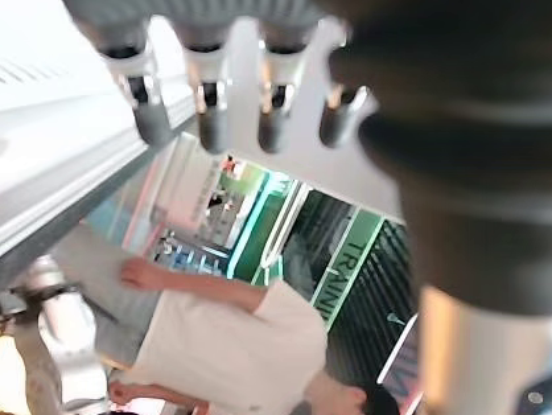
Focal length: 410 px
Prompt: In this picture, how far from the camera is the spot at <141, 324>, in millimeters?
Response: about 1069 mm

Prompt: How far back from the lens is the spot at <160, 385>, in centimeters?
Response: about 111.8 cm

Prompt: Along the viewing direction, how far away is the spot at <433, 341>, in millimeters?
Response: about 88 mm

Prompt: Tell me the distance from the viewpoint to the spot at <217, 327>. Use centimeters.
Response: about 110.2 cm

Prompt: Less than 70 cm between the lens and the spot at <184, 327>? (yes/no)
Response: no

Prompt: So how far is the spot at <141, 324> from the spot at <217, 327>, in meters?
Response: about 0.203 m

